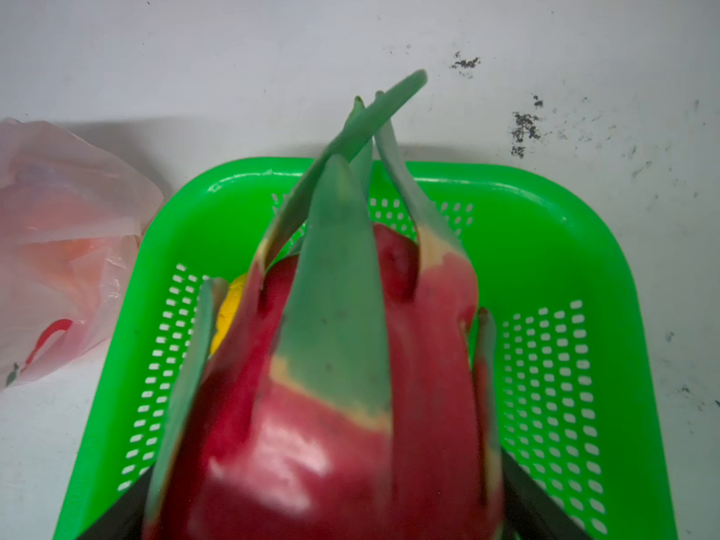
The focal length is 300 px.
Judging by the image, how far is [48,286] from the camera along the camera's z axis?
0.193 meters

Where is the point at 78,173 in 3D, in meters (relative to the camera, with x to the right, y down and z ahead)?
(-0.211, -0.067, 0.207)

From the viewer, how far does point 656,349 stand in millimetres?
243

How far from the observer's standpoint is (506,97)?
30.9cm

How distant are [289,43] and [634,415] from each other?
1.367 ft

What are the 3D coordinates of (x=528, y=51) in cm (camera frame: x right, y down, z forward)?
(17.0, -21.0, 32.3)

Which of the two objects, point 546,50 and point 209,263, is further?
point 546,50

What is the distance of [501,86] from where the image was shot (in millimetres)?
312

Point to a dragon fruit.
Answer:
(337, 397)

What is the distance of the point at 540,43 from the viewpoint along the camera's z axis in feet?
1.065

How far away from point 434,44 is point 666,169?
0.782ft

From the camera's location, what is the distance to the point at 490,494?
0.066 m

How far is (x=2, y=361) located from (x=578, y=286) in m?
0.357

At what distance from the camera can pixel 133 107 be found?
32.9 cm

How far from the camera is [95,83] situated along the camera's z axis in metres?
0.343

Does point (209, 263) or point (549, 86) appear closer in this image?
point (209, 263)

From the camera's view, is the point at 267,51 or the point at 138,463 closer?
the point at 138,463

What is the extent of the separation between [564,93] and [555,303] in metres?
0.228
